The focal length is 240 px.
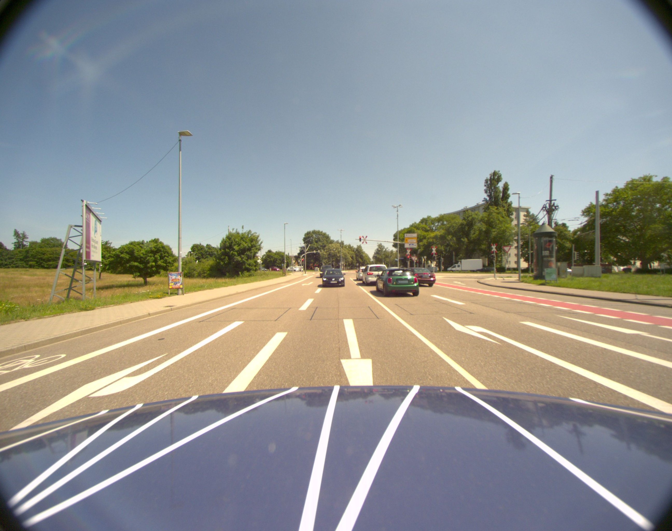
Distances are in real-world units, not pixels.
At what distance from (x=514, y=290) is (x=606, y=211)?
52.1 meters

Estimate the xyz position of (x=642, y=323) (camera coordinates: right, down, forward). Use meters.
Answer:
(8.56, 1.56, 6.61)

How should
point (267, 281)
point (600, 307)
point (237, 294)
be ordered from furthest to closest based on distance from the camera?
point (267, 281), point (237, 294), point (600, 307)

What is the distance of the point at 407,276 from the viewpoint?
13.2 meters

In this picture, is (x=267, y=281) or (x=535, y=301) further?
(x=267, y=281)

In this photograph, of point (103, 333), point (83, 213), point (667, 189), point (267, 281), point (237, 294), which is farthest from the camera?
point (667, 189)

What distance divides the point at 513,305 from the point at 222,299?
13.7m

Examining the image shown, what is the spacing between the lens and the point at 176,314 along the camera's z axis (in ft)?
28.8

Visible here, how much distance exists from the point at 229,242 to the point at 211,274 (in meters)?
8.38

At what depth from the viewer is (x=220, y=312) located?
904 centimetres

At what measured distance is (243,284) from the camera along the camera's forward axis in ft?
70.8

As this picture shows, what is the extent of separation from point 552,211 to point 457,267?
3568cm

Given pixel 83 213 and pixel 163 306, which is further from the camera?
pixel 83 213

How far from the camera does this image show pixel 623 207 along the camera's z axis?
4567 cm

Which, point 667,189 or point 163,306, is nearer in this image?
point 163,306

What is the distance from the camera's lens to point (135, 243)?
3531cm

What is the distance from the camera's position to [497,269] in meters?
51.0

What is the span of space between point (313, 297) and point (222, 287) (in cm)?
880

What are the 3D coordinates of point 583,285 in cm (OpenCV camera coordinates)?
(1647, 117, 1579)

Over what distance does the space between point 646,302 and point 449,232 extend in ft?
196

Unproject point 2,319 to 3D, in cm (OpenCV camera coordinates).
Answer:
(-943, 144, 665)

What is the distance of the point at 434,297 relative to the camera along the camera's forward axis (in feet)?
39.5

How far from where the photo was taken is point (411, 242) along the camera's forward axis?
36.0 metres
